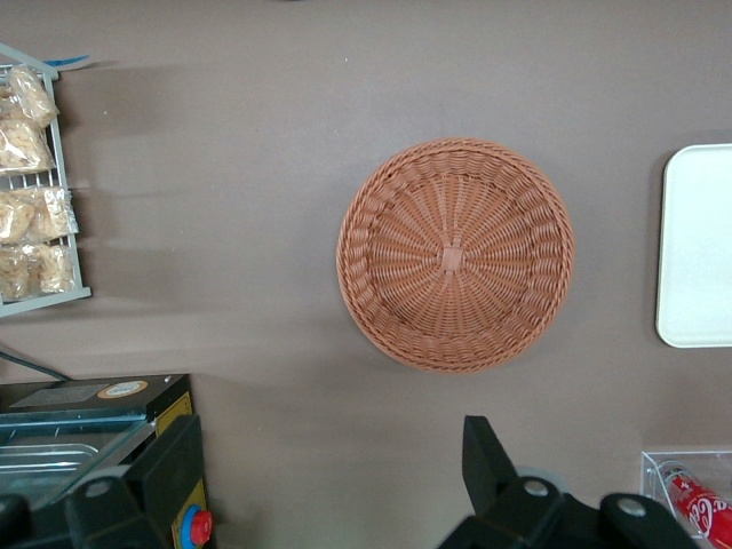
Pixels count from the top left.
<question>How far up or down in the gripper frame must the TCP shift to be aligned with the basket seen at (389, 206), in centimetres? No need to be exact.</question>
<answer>8 centimetres up</answer>
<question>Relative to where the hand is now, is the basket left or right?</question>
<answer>right</answer>
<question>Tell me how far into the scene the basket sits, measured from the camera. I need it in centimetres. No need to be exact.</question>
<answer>58 centimetres</answer>
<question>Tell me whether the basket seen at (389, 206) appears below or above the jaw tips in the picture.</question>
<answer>above</answer>
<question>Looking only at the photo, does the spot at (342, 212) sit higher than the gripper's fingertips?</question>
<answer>yes</answer>
